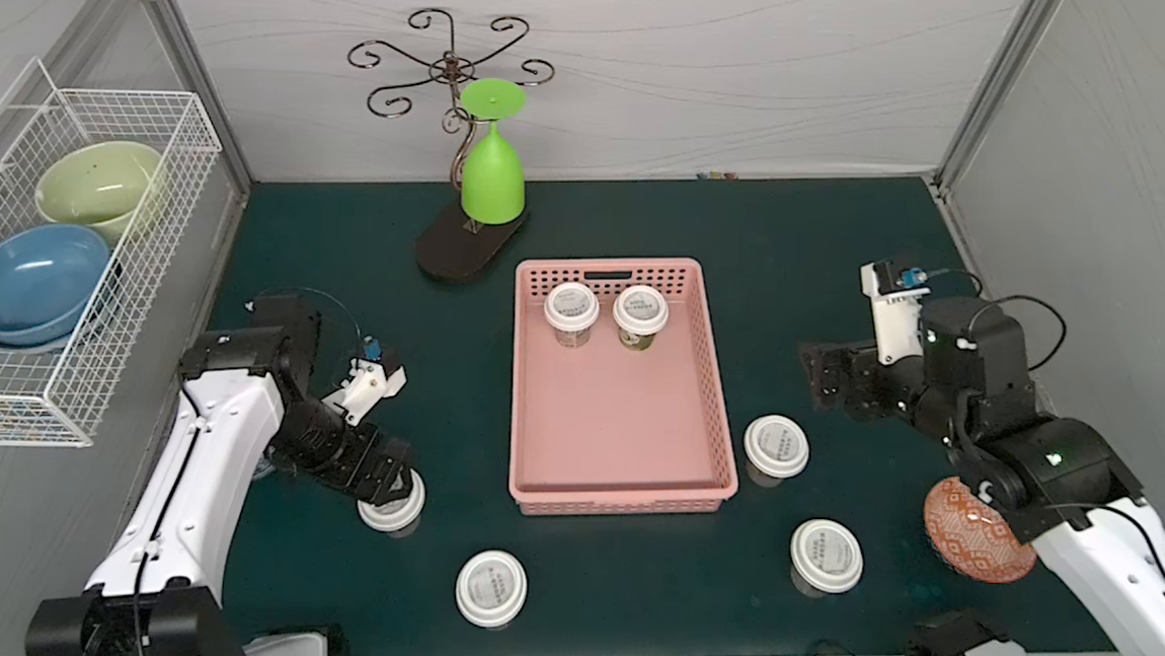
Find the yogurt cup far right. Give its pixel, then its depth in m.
(640, 310), 0.997 m
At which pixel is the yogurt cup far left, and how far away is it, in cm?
(572, 307), 99.2 cm
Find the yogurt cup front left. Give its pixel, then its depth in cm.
(490, 589), 76.5 cm
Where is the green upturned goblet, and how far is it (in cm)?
(494, 200), 93.1 cm
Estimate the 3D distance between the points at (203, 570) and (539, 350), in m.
0.617
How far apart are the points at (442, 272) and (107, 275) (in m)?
0.516
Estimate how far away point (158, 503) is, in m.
0.461
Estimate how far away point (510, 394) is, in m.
0.892
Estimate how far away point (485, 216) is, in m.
0.948
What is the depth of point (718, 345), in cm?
93.7
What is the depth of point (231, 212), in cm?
124.2
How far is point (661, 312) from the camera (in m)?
0.976
